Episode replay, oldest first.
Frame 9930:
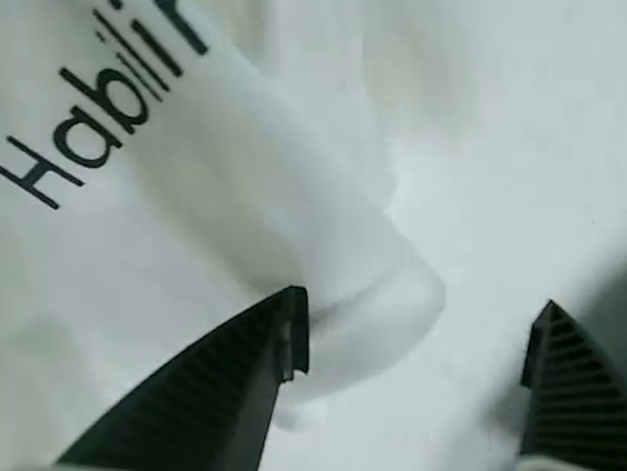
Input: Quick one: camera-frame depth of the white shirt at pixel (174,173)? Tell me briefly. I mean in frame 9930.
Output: Approximately 15.3 centimetres.
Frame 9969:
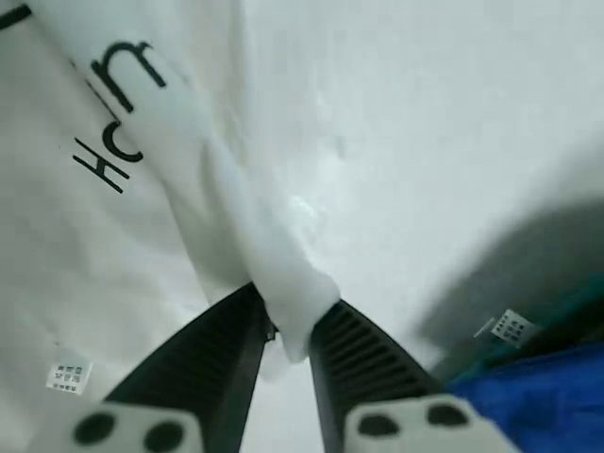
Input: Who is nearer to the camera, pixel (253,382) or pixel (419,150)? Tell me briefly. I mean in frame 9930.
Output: Pixel (253,382) is in front.
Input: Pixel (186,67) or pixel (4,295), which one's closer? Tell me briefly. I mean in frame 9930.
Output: Pixel (186,67) is nearer.
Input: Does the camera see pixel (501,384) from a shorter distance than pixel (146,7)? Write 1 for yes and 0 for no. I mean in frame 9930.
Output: 0
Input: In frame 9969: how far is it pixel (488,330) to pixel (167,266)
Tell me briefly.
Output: Estimated: 14.5 centimetres.
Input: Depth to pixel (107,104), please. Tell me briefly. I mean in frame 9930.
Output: The depth is 14.9 centimetres.
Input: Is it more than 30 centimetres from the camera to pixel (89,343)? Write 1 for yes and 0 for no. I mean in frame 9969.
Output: 0
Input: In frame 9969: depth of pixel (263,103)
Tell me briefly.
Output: Close to 15.0 centimetres.
